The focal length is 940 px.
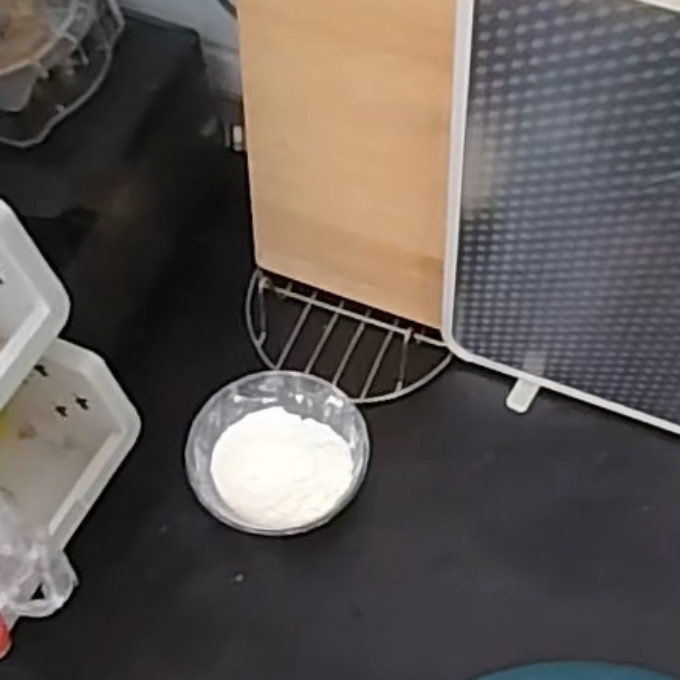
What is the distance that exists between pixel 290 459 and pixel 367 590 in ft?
0.362

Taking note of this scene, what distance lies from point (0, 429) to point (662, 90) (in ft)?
1.670

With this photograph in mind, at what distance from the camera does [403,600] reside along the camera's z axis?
670 millimetres

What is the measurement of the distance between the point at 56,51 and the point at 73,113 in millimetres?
38

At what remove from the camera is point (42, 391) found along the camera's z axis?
718 millimetres

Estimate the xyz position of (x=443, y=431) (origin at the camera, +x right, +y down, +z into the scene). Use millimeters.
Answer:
(79, 70, 696)

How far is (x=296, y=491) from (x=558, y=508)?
0.661ft

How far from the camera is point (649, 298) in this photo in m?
0.575

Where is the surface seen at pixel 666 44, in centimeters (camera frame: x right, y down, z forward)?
(14.8, -13.2, 42.8)

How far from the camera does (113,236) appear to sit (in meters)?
0.711

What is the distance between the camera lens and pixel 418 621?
668 millimetres

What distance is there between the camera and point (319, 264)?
29.51 inches

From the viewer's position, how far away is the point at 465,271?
636 mm

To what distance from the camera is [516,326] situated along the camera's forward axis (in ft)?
2.218

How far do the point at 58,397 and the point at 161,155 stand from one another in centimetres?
19.4

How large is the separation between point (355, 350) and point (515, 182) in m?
0.236

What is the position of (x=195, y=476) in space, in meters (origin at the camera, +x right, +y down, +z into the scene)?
(-0.096, 0.094, 0.640)

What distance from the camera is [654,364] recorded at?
2.077 feet
